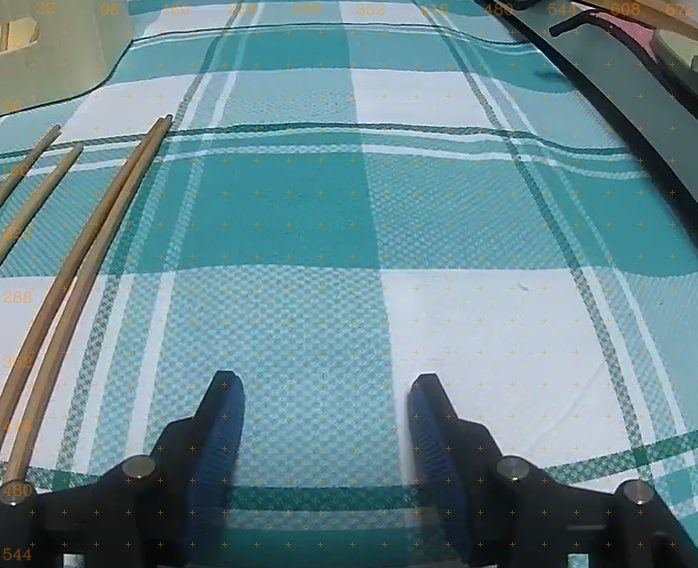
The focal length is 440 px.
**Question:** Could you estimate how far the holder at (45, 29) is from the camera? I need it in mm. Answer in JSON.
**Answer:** {"estimate_mm": 191}

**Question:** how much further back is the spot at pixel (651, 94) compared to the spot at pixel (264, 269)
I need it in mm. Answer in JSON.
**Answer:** {"estimate_mm": 40}

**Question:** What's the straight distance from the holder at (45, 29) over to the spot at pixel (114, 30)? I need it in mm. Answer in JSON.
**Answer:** {"estimate_mm": 68}

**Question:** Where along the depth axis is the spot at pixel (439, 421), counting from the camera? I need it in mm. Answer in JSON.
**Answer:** {"estimate_mm": 97}

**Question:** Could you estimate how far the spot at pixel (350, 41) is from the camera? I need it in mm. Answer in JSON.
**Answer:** {"estimate_mm": 292}

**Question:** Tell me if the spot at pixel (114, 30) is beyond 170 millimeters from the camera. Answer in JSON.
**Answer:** {"estimate": true}

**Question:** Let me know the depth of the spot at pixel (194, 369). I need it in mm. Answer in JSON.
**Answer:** {"estimate_mm": 126}

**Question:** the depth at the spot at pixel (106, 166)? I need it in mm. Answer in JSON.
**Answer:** {"estimate_mm": 187}

